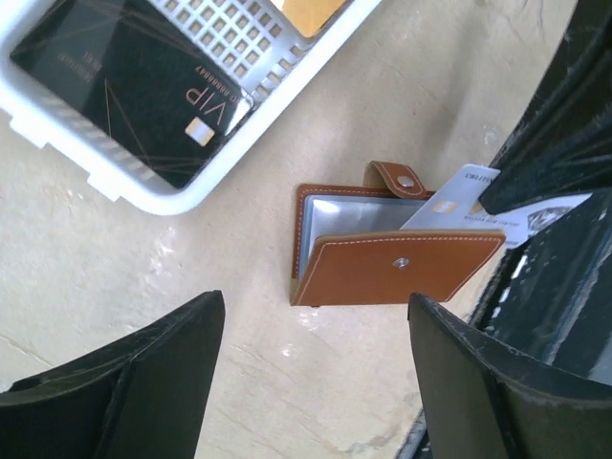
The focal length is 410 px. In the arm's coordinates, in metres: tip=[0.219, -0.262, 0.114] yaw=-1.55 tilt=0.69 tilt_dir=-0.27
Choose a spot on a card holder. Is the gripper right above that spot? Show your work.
Card holder: pixel (370, 268)
Where the gripper would land: (281, 242)
Gap right in the image ≈ 0.039 m
Gap up in the image ≈ -0.005 m
Image right, in the arm's axes = (cos(yaw), sin(yaw)) = (cos(-1.55), sin(-1.55)) = (0.021, -1.000)
Image up, in the arm's axes = (-sin(yaw), cos(yaw)) = (1.000, 0.021)
Move = gap right * image right + gap up * image up = 0.039 * (0.021, -1.000) + (-0.005) * (1.000, 0.021) = (-0.004, -0.039) m
Target = tip + move = (0.219, -0.262) + (-0.004, -0.039) = (0.215, -0.301) m
Distance to move = sqrt((-0.004)^2 + (-0.039)^2) = 0.039 m
Lined up (within 0.02 m)? 0.039 >= 0.02, so no
